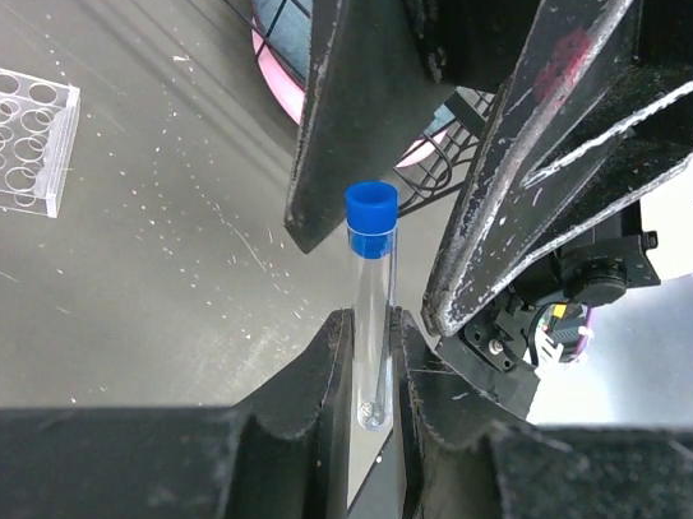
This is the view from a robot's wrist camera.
Question: distance camera the spot at pixel <253, 185>
Use cm. Roughly is fine. Answer in a sentence.
Answer: Measured from the camera, the spot at pixel <253, 185> is 39 centimeters away.

Question: How much farther into the scene does the spot at pixel <158, 84> lie than the spot at pixel <641, 13>? Use cm. Roughly is fine. Answer in a sentence.
Answer: The spot at pixel <158, 84> sits deeper in the scene than the spot at pixel <641, 13>, by 27 centimeters.

Question: Answer this for the image: the spot at pixel <101, 342> closer to the camera than the spot at pixel <643, 406>? Write 1 for yes and 0 for no.
Answer: 1

Question: the spot at pixel <105, 32> or the spot at pixel <323, 163> nearer to camera
Answer in a sentence.
Answer: Comparing the spot at pixel <105, 32> and the spot at pixel <323, 163>, the smaller distance from the camera belongs to the spot at pixel <323, 163>.

Question: What's the distance between the spot at pixel <323, 163> and the spot at pixel <641, 13>? Use cm. Roughly is fine. Answer in a sentence.
Answer: The estimated distance from the spot at pixel <641, 13> to the spot at pixel <323, 163> is 8 centimeters.

Question: Tell me how far it is between the spot at pixel <158, 84> and the spot at pixel <101, 342>. Use cm. Roughly is fine. Answer in a sentence.
Answer: Between the spot at pixel <158, 84> and the spot at pixel <101, 342>, the distance is 19 centimeters.

